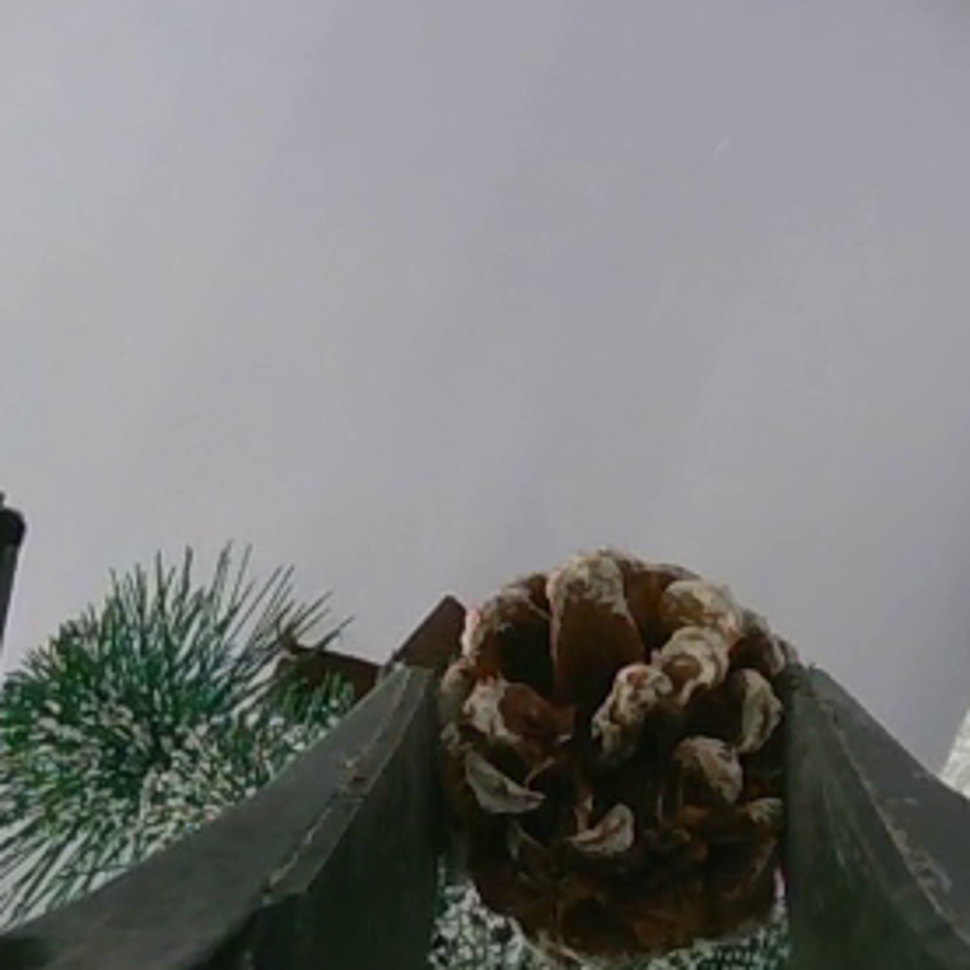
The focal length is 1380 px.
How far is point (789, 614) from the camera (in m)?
0.909
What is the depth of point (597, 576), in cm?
14.2
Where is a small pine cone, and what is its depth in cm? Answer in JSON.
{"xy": [611, 688], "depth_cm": 13.6}
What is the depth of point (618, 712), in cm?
13.3
